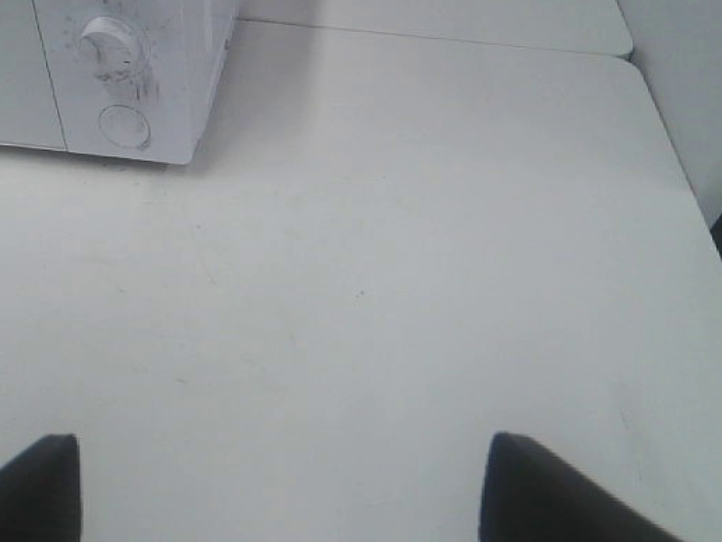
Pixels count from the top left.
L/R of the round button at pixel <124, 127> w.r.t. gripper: Left.
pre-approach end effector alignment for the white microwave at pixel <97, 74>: Left by 0.111 m, then up by 0.049 m.
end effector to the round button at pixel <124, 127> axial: 0.409 m.
